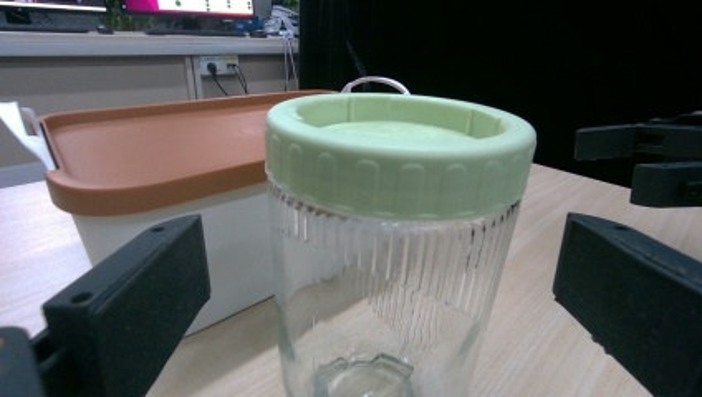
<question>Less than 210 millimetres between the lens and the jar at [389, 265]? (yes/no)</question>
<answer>Yes</answer>
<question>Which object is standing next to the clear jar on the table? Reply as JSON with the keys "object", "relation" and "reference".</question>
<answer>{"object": "white box with a brown top", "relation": "next to", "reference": "clear jar"}</answer>
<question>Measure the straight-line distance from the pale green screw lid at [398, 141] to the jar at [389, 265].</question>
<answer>31 millimetres</answer>
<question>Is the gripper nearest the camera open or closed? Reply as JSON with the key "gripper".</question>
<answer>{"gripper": "open"}</answer>
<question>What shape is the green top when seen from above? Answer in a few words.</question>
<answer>Round, like a disc</answer>
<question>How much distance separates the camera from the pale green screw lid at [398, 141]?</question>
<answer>80 millimetres</answer>
